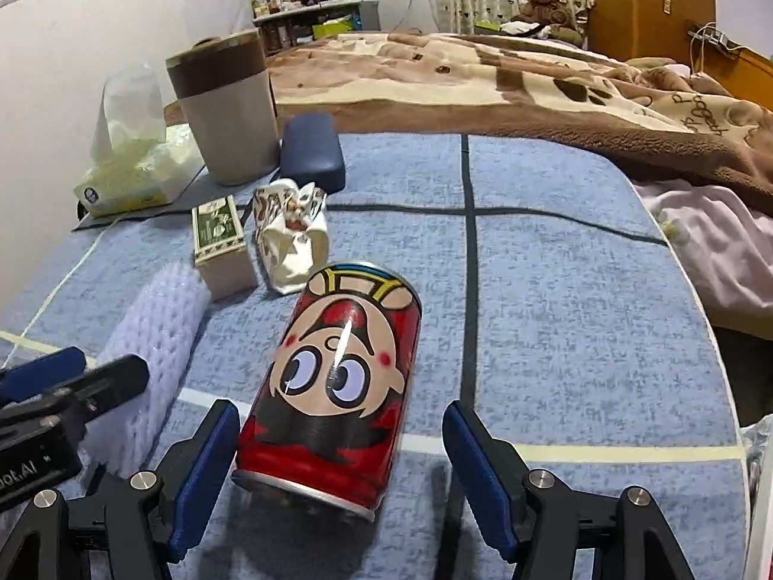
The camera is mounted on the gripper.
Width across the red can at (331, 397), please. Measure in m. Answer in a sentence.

The estimated width of the red can at (331, 397) is 0.044m.

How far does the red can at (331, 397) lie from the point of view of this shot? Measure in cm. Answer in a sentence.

From the lens, the red can at (331, 397) is about 9.9cm away.

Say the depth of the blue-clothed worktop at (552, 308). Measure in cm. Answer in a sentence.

The blue-clothed worktop at (552, 308) is at a depth of 15.9cm.

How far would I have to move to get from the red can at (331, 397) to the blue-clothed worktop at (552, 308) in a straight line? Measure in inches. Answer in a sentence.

The real-world distance between the red can at (331, 397) and the blue-clothed worktop at (552, 308) is approximately 5.0in.

